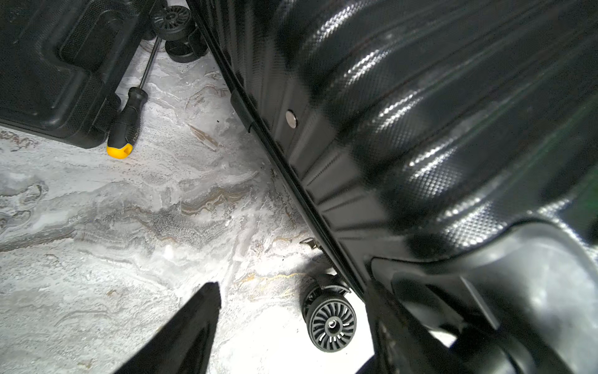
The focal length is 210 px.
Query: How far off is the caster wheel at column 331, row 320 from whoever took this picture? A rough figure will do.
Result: The depth is 22 cm.
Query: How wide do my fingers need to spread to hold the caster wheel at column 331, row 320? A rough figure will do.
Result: 5 cm wide.
